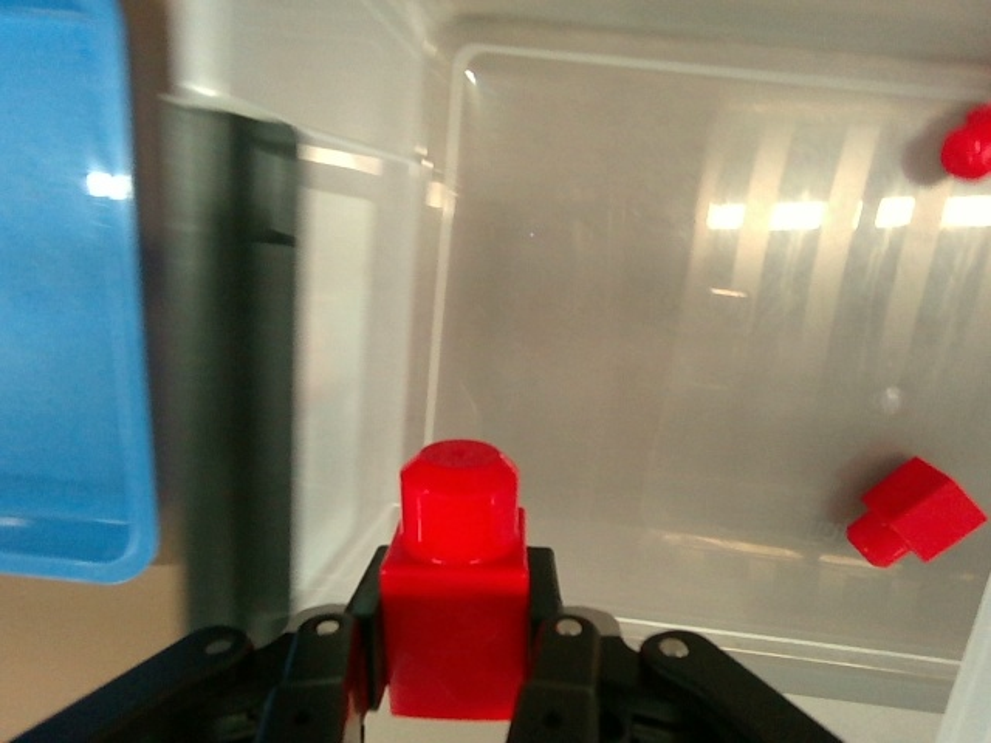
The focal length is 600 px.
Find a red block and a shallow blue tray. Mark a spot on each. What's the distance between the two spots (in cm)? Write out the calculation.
Red block: pixel (456, 573), depth ≈ 12.9 cm
Shallow blue tray: pixel (78, 483), depth ≈ 36.7 cm
Offset in the image plane ≈ 25.2 cm
Depth offset = 36.7 − 12.9 = 23.8 cm
Total distance = √(offset in the image plane² + depth offset²) = √(25.2² + 23.8²) = 34.7 cm
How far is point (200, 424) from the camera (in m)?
0.159
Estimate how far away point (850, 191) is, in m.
0.294
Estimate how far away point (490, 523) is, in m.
0.131
